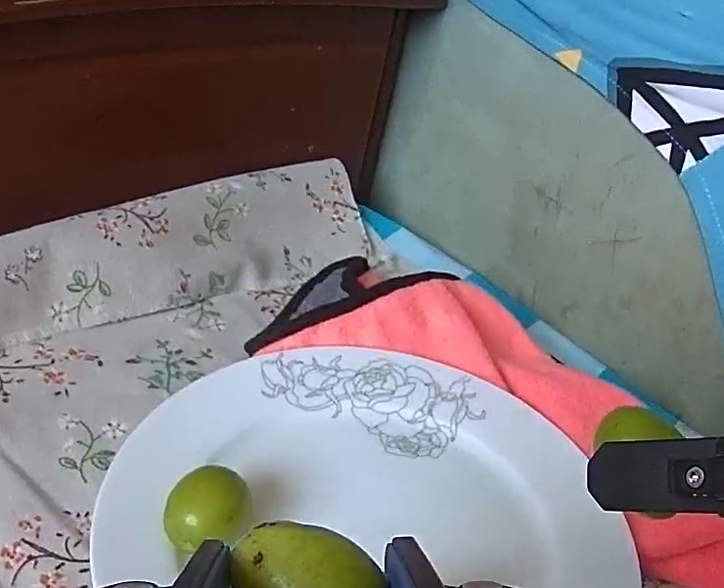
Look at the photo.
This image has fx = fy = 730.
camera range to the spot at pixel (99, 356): 13 in
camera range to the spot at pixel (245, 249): 16 in
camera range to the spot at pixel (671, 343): 15 in
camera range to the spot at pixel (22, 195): 14 in
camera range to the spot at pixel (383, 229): 19 in
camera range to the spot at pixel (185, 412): 11 in
